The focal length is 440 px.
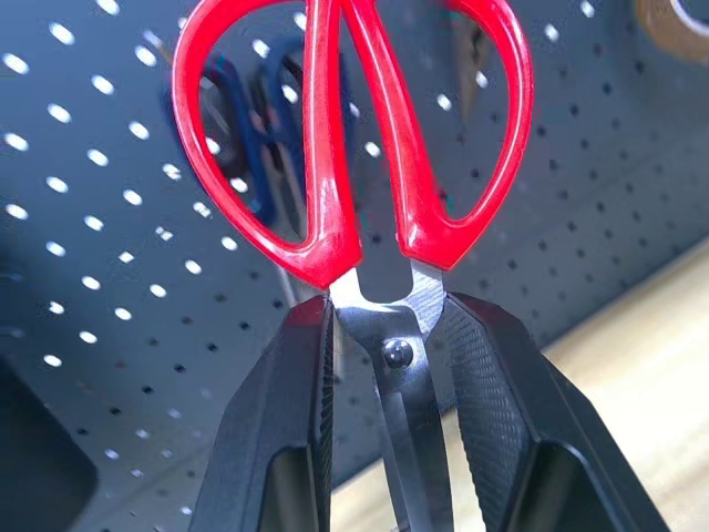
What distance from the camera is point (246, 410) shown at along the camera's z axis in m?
0.066

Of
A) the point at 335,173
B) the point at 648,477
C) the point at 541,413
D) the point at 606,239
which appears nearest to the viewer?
the point at 541,413

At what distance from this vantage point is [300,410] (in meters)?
0.064

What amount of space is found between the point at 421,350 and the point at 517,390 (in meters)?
0.032

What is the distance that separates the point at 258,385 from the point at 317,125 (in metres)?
0.055

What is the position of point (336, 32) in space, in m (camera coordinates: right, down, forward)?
(-0.004, -0.053, 0.097)

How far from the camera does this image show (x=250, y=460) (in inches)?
2.31

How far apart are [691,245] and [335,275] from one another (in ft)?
1.287

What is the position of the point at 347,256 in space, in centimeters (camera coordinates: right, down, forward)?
(-0.1, -0.2, 9.4)

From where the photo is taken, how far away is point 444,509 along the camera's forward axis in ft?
0.310

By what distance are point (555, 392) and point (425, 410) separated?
35mm

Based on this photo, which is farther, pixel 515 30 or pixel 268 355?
pixel 515 30

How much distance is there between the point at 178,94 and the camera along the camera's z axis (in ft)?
0.303

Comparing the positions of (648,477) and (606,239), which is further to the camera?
(606,239)

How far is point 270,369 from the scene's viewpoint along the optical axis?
7.1 cm

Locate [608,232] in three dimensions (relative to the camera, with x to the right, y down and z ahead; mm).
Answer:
(199, -28, 336)

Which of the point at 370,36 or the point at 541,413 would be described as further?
the point at 370,36

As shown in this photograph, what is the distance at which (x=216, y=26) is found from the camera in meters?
0.094

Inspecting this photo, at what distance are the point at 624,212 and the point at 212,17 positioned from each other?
0.340 meters

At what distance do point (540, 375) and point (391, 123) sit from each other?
0.059 meters

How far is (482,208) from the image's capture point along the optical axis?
0.101 m

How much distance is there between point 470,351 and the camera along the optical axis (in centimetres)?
8.2

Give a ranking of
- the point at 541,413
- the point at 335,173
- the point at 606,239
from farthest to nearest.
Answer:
the point at 606,239, the point at 335,173, the point at 541,413
